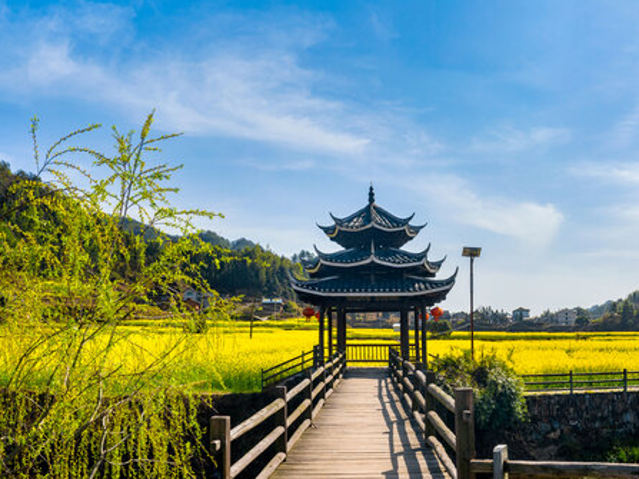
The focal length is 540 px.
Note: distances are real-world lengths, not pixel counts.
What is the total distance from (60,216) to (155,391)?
1.42 meters

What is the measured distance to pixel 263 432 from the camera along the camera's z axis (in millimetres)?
16241

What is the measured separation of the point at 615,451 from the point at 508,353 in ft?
29.3

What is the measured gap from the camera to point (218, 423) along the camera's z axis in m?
5.08

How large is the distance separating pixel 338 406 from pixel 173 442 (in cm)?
809

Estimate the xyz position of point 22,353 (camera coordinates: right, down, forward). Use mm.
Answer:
(-2019, 782, 3885)

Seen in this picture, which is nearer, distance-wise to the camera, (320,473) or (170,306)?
(170,306)

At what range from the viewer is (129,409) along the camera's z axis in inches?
166

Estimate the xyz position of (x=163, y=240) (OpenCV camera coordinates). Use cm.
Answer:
(-116, 1, 419)

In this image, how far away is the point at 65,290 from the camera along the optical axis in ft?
12.8

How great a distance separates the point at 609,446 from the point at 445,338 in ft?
83.0

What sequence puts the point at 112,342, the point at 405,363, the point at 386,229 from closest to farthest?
1. the point at 112,342
2. the point at 405,363
3. the point at 386,229

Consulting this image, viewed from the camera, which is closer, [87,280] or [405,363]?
[87,280]

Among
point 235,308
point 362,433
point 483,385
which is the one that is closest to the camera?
point 235,308

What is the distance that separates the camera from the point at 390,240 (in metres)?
19.4

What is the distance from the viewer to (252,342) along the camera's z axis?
3053 centimetres

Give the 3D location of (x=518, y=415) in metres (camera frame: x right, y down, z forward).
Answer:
(5.69, 5.04, 15.12)

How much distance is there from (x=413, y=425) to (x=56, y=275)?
7.56 metres

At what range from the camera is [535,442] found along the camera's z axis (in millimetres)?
16721

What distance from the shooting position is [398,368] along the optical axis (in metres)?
16.3

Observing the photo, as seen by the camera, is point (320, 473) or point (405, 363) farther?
point (405, 363)

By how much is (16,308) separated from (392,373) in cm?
1444

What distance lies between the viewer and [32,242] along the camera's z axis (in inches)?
161
